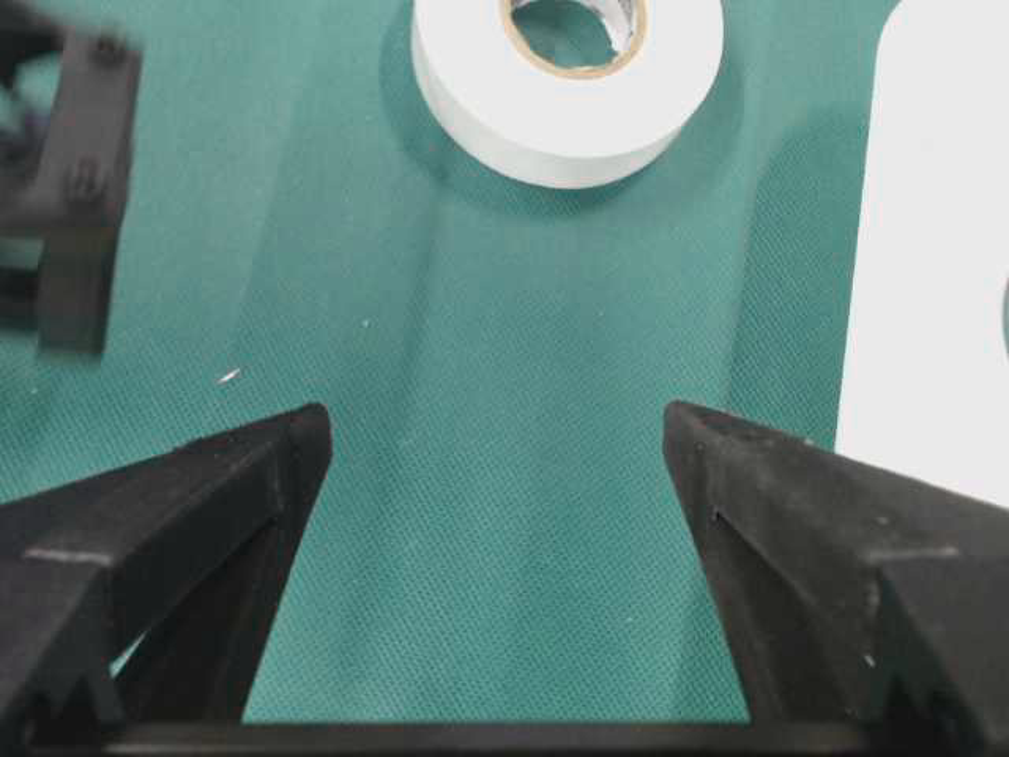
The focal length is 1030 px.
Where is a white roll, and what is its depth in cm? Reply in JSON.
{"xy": [547, 125], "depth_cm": 24.0}
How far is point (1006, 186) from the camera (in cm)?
27.5
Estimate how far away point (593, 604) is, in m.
0.235
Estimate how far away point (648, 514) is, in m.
0.242
